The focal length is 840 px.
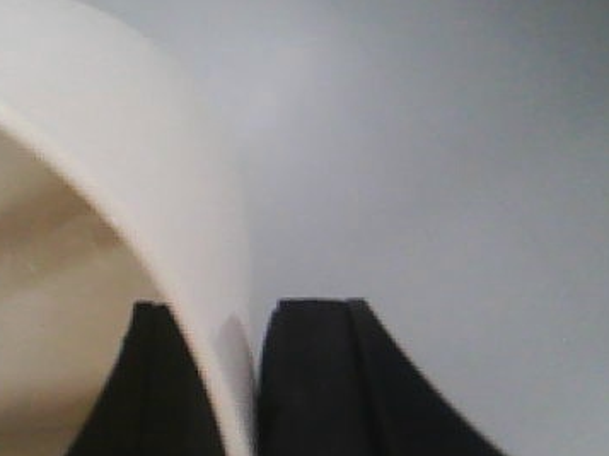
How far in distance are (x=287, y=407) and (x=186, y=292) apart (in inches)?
1.05

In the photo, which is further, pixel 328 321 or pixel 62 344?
pixel 62 344

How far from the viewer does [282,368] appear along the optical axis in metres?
0.098

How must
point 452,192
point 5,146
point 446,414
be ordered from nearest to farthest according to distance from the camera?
point 446,414 < point 5,146 < point 452,192

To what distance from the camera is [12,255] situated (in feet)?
0.551

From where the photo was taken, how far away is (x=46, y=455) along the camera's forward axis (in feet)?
0.540

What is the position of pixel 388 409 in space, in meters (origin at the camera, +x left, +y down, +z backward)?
(-0.008, 0.018, -0.090)

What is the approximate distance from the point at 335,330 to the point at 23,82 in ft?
0.159

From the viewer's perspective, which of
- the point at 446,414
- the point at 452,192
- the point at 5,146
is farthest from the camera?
the point at 452,192

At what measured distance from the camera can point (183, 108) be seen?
0.745m

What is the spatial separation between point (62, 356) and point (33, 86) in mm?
81

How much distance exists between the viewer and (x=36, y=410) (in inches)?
6.59

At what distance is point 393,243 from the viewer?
1.122 metres

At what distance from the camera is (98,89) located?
0.141 meters

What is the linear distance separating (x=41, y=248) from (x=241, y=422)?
9.6 centimetres

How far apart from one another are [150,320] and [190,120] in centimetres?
65.4

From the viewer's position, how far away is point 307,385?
0.095m

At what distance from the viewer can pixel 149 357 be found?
0.097 metres

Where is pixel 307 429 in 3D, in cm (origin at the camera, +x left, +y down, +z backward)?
(0.0, 2.0, -8.9)

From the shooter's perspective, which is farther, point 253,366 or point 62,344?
point 62,344

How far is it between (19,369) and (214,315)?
0.271ft

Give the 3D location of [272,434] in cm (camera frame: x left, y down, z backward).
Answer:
(0.3, 2.1, -8.8)

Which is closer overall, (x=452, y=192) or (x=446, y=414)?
(x=446, y=414)
